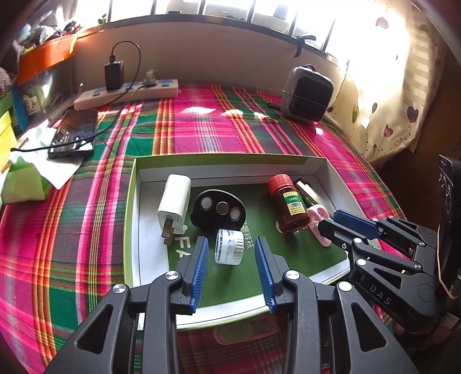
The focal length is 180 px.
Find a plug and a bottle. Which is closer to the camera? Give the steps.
Plug: at (173, 205), depth ≈ 12.8 cm
Bottle: at (292, 216), depth ≈ 15.4 cm
Compare the depths: 12.8 < 15.4
Closer: plug
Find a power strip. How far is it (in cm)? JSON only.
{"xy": [96, 97], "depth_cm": 25.9}
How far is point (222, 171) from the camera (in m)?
0.192
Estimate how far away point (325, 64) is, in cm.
43.4
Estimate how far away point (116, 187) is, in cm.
16.6
